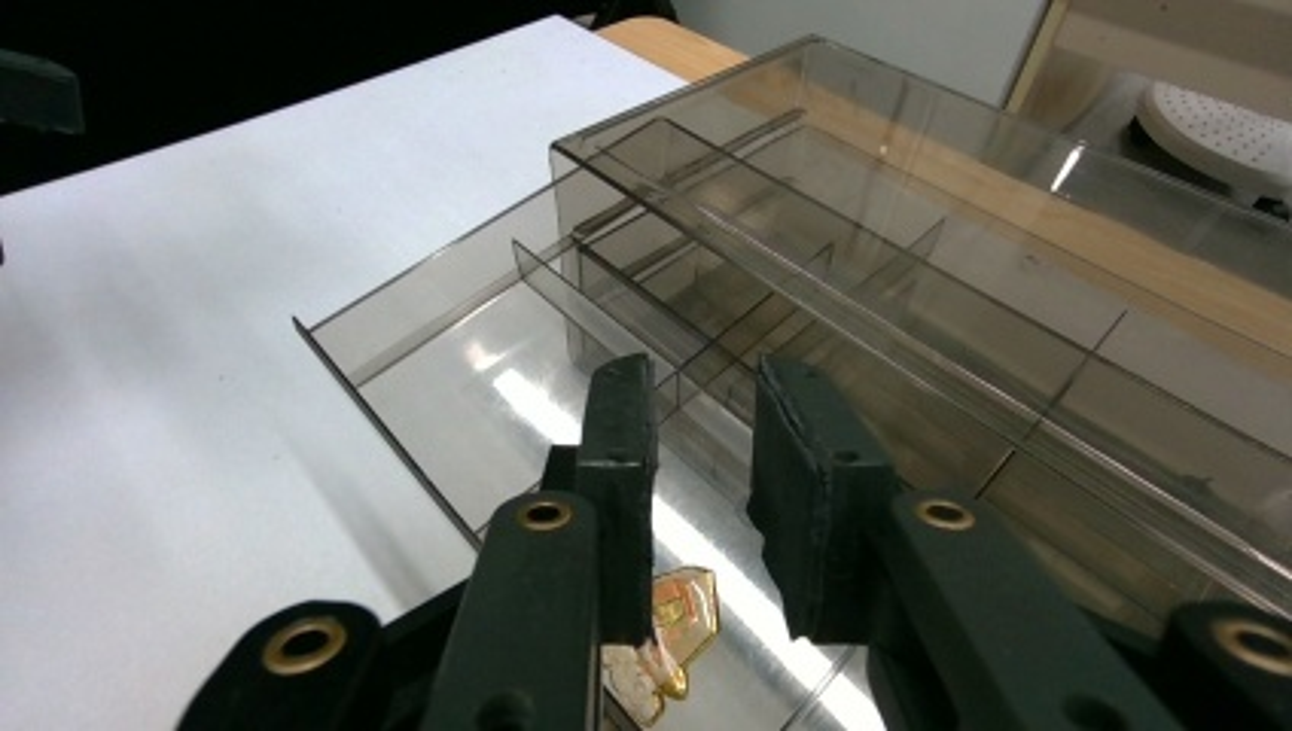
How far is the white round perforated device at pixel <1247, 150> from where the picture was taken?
1331mm
